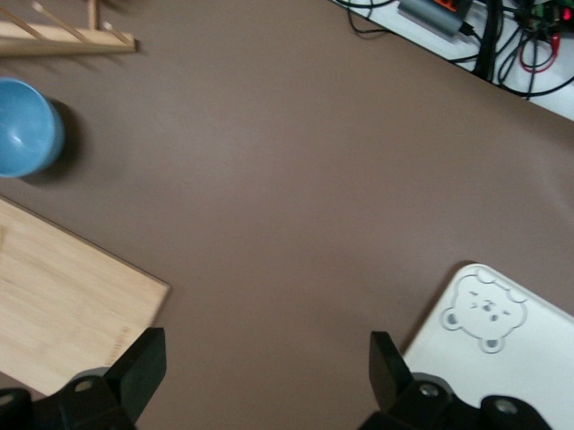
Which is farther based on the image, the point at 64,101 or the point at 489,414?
the point at 64,101

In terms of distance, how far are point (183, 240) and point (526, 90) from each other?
22.01 inches

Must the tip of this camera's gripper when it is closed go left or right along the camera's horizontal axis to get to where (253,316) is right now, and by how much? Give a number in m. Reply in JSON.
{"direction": "left", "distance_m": 0.045}

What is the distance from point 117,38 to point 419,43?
1.460 feet

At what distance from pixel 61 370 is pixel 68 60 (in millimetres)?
476

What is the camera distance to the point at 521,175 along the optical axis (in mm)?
515

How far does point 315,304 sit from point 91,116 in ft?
1.467

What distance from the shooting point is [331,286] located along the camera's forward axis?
52.6 centimetres

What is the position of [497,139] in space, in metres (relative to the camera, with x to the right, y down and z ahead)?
(0.309, -0.119, 0.514)

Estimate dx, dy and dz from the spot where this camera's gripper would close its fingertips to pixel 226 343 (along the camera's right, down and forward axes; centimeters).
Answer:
(-8.7, 12.9, 36.8)

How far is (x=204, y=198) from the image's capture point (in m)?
0.527

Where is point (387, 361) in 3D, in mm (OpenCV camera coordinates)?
(35, 51, 124)

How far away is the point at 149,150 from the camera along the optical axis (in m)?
0.527

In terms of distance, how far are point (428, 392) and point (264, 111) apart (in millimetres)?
475

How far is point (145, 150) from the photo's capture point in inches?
20.74

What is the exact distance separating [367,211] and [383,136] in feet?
0.377

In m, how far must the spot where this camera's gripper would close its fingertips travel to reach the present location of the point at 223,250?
0.375

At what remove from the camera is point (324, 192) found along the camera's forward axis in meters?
0.523

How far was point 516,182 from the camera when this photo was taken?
51.6cm

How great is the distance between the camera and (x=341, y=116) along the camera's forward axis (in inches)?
20.41

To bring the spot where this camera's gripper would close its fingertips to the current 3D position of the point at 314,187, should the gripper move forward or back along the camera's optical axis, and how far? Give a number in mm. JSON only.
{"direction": "forward", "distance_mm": 358}

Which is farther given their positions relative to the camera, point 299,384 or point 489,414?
point 299,384

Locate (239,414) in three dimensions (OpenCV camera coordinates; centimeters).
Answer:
(-7.9, 30.3, 53.4)

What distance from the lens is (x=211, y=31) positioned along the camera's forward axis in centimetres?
51.9

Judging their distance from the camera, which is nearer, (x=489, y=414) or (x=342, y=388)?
(x=489, y=414)
